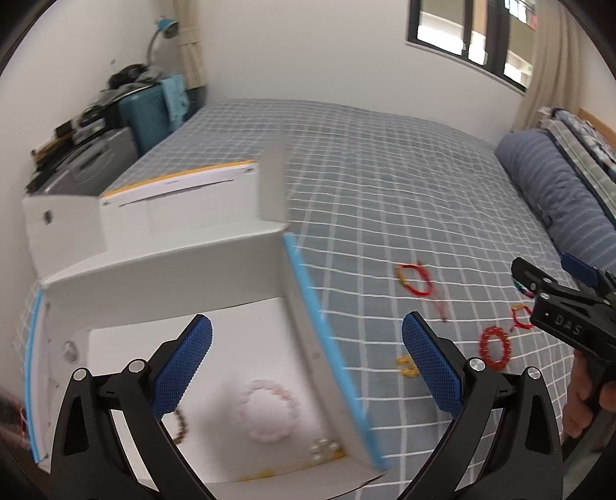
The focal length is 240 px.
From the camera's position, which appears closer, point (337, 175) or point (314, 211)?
point (314, 211)

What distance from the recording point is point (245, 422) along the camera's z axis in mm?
199

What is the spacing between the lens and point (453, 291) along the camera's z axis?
0.329 metres

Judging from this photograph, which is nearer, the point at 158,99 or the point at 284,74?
the point at 158,99

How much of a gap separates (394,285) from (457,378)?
289 millimetres

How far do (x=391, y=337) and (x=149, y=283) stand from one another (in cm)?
29.5

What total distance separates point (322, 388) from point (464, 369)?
0.583 feet

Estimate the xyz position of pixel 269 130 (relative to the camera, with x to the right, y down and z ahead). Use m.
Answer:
(-0.136, -0.450, 0.782)

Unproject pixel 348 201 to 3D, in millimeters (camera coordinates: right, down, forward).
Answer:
(90, -110, 494)

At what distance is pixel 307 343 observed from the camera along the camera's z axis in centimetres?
23.0

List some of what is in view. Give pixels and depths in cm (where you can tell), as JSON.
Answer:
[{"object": "open white box", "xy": [169, 269], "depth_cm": 21.5}, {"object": "dark beaded bracelet", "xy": [181, 425]}, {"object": "pale pink bracelet", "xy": [268, 414]}]

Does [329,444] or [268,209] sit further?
[268,209]

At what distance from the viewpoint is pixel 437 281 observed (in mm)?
344

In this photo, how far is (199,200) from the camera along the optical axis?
0.400 meters

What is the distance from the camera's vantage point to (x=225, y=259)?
230 millimetres

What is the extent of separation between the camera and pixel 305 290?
0.189 m

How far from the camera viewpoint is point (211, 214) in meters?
0.411

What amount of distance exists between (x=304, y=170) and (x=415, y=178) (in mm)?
321
